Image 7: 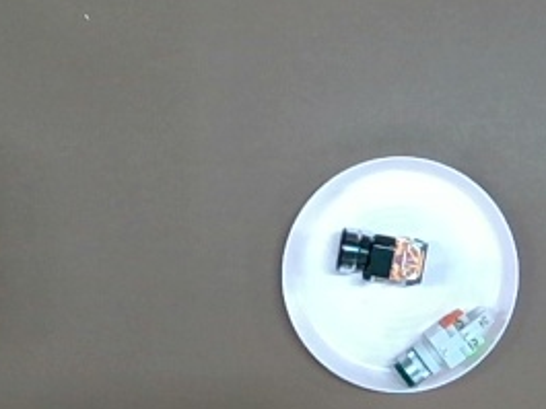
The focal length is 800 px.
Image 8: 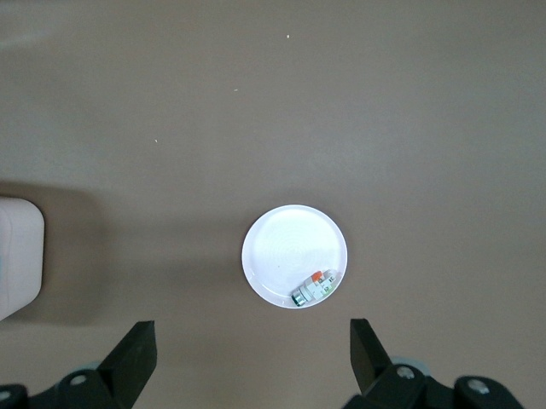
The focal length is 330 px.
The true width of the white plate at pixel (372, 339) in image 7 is 7 inches.
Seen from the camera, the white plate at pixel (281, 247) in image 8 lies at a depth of 23 inches.
